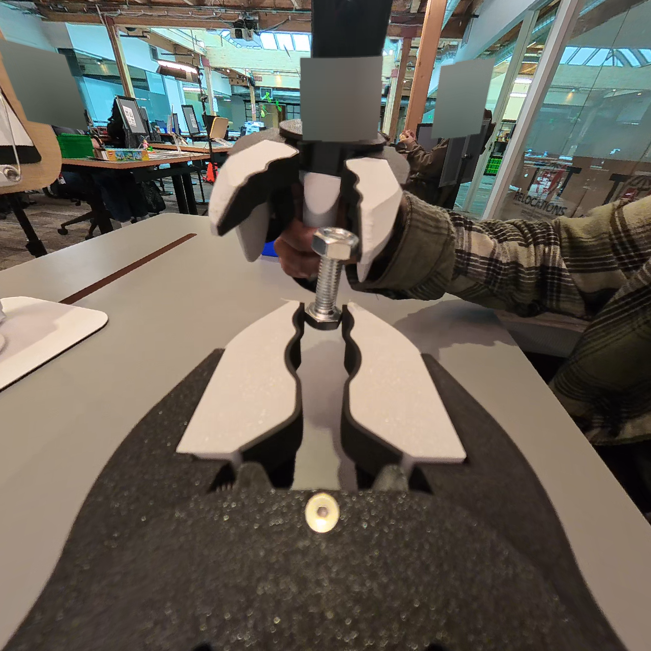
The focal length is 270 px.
From the lens, the surface at <516, 83> is about 3.9 m away.
From the lens, the surface at <424, 52> is about 3.0 m away.
From the lens, the surface at <586, 473> is about 0.2 m away.
From the lens, the surface at <383, 358> is about 0.1 m away.
From the lens, the surface at <530, 55> is about 3.7 m away.
From the lens, the surface at <428, 168> is about 1.7 m away.
